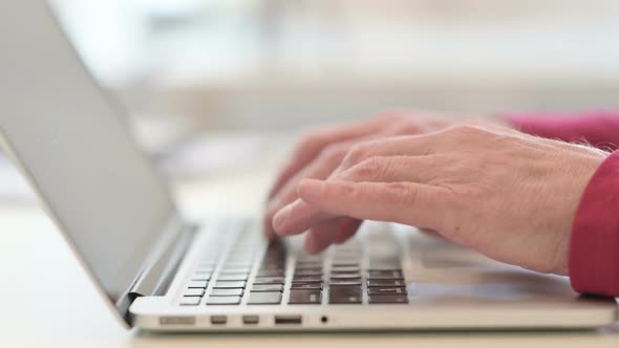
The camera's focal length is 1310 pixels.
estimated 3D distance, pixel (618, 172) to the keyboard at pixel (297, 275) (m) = 0.158
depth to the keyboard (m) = 0.629
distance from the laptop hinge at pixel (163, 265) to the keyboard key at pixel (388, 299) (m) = 0.128
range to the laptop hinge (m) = 0.652
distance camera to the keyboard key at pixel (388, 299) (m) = 0.584
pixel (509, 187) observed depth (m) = 0.598
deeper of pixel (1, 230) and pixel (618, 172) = pixel (1, 230)
